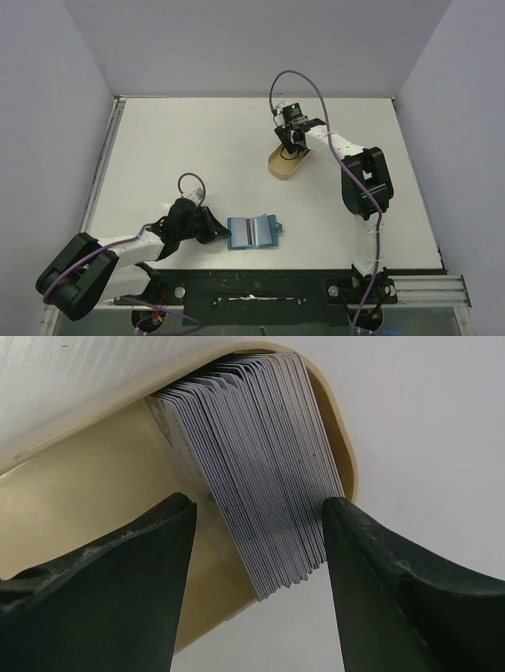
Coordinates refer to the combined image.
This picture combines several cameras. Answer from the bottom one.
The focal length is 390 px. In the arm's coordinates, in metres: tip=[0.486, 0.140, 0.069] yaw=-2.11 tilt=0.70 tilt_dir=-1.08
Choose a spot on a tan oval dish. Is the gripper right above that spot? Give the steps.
Tan oval dish: pixel (58, 493)
Going straight down, the gripper lands at: (259, 502)
Gap right in the image ≈ -0.072 m
Gap up in the image ≈ -0.001 m
Image right, in the arm's axes = (cos(yaw), sin(yaw)) = (cos(-2.11), sin(-2.11)) = (-0.513, -0.858)
Image up, in the arm's axes = (-sin(yaw), cos(yaw)) = (0.858, -0.513)
Move = gap right × image right + gap up × image up = -0.072 × (-0.513, -0.858) + (-0.001) × (0.858, -0.513) = (0.036, 0.062) m
New position = tip + move = (0.486, 0.140) + (0.036, 0.062) = (0.522, 0.202) m
Distance to move = √(0.036² + 0.062²) = 0.072 m
Lined up (within 0.02 m)? 0.072 ≥ 0.02, so no
